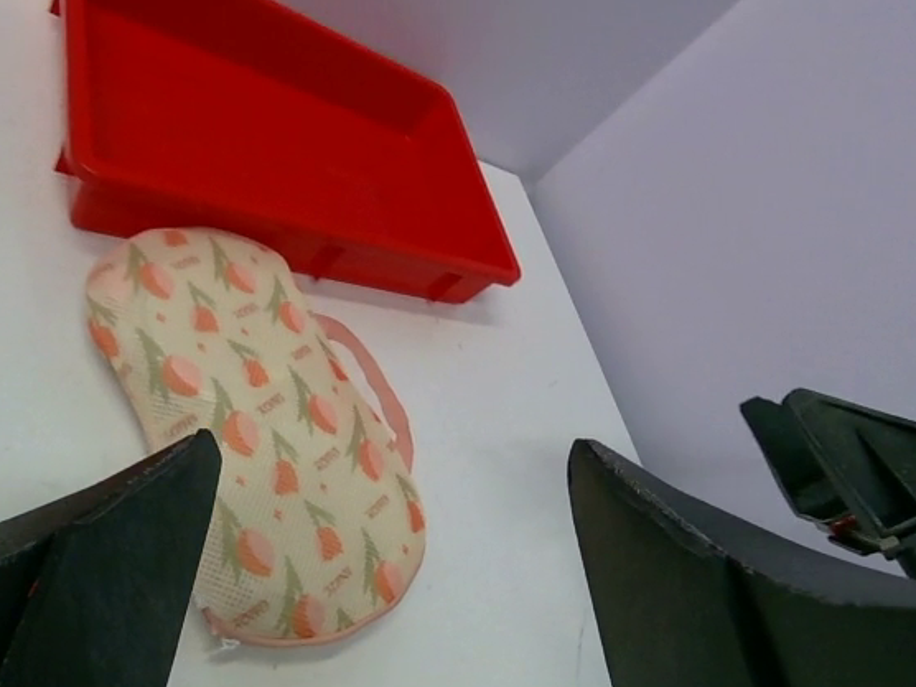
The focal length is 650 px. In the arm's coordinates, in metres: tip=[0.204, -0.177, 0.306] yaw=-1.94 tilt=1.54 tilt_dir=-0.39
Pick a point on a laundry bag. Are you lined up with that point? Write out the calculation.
Laundry bag: at (247, 427)
Going straight down, the gripper lands at: (52, 654)
Offset right in the picture ≈ 0.057 m
Offset up in the picture ≈ 0.133 m
Picture right, in the arm's axes = (cos(yaw), sin(yaw)) = (cos(-1.94), sin(-1.94)) = (-0.361, -0.933)
Picture up, in the arm's axes = (-sin(yaw), cos(yaw)) = (0.933, -0.361)
Move = offset right * picture right + offset up * picture up = 0.057 * (-0.361, -0.933) + 0.133 * (0.933, -0.361) = (0.104, -0.101) m
New position = tip + move = (0.204, -0.177) + (0.104, -0.101) = (0.308, -0.278) m
Distance to move = sqrt(0.104^2 + (-0.101)^2) = 0.145 m
Lined up (within 0.02 m)? 0.145 >= 0.02, so no
